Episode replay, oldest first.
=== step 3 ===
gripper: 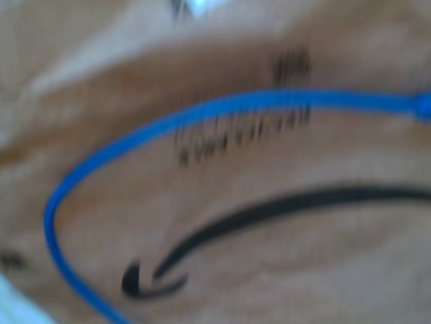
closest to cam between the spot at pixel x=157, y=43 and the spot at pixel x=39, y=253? Closer: the spot at pixel x=157, y=43
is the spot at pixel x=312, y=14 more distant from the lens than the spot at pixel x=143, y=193 no
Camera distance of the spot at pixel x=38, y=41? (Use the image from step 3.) I'd estimate 34.8 cm.
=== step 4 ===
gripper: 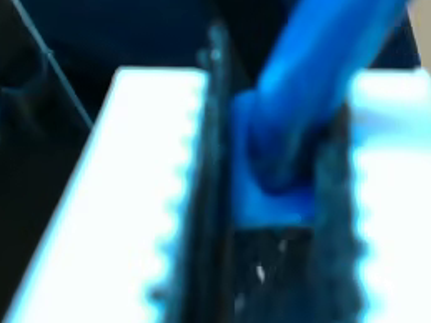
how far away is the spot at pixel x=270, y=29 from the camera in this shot It's roughly 57.1 cm from the lens.
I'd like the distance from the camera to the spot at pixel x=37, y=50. Its depth is about 44.4 cm.
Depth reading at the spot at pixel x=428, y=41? I'd say 43.7 cm.
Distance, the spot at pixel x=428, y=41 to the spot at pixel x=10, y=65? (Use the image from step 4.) ~18.0 cm
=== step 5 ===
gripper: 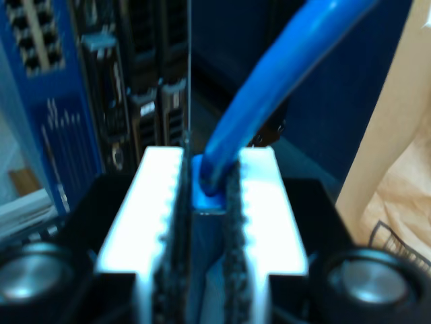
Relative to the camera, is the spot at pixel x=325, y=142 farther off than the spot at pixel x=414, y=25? yes
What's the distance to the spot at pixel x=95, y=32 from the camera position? Its depth is about 27.5 cm.
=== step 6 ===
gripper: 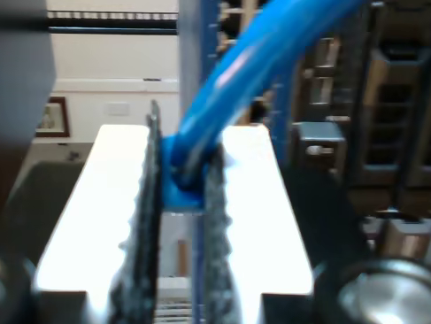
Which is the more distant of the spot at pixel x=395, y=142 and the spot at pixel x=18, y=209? The spot at pixel x=395, y=142, by depth.
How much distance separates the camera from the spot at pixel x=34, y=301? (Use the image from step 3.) It's about 44.6 cm away.
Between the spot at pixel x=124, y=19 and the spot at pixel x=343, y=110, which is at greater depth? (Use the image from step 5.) The spot at pixel x=343, y=110, by depth.
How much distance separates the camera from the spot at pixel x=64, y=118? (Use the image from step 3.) Roughly 37.0 cm from the viewpoint.
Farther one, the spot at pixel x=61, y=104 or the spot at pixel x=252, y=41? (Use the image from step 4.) The spot at pixel x=252, y=41, I'd say.
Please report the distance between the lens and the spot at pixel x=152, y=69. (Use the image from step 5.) About 30.9 cm.
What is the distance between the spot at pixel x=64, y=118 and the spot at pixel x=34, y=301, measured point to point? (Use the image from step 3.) Roughly 17.3 cm in a straight line.
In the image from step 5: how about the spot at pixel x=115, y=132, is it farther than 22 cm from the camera yes
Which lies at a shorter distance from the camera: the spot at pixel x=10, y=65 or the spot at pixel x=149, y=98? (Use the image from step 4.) Closer: the spot at pixel x=149, y=98
